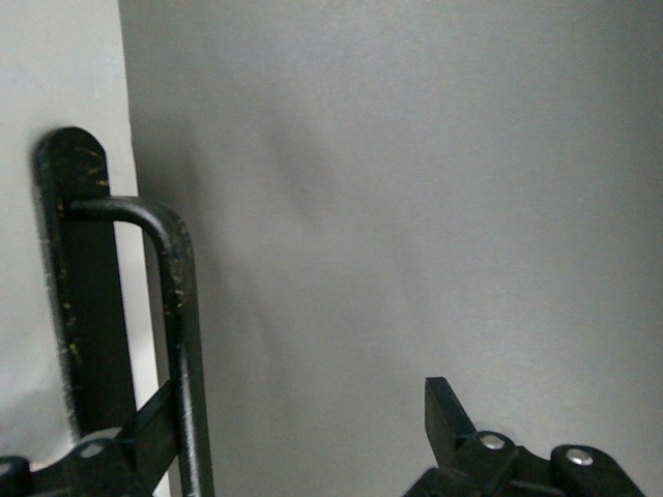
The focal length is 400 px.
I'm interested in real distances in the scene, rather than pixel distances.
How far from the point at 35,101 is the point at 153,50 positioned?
159 mm

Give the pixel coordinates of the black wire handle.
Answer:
[179,342]

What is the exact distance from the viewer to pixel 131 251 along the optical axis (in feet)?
0.533

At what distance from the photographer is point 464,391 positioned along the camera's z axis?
29.2cm

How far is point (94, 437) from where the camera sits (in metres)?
0.135

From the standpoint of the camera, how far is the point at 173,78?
25.9cm

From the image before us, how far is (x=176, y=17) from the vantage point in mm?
252

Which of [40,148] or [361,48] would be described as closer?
[40,148]

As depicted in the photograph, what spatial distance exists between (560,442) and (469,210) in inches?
7.44

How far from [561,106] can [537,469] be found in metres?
0.229

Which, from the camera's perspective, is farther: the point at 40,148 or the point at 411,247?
the point at 411,247

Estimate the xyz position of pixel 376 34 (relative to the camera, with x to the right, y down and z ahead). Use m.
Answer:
(0.026, -0.136, 0.248)

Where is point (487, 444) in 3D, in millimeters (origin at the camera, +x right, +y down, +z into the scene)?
(40, 50, 104)

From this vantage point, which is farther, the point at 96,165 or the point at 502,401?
the point at 502,401

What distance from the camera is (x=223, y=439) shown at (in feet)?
1.020

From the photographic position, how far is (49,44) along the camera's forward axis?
12.7 cm

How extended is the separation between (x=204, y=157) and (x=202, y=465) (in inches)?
7.67

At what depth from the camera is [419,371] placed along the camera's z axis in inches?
11.46
